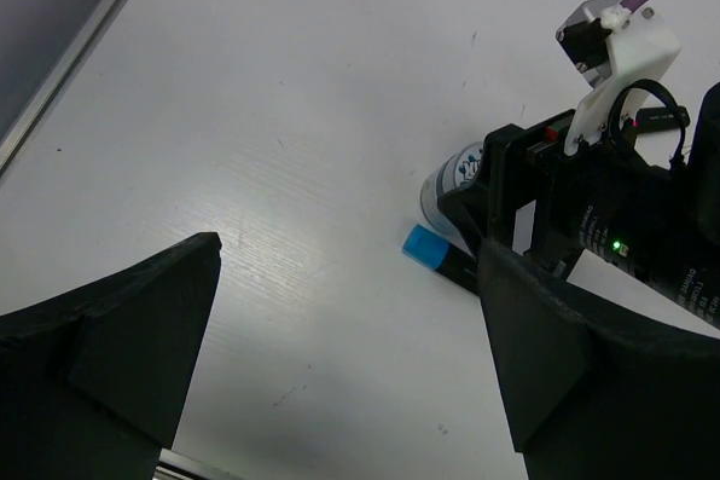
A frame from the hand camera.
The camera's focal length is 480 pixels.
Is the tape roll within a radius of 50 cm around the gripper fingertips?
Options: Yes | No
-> Yes
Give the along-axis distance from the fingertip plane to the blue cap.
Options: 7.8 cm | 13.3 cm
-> 13.3 cm
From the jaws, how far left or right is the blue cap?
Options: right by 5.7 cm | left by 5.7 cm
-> right by 5.7 cm
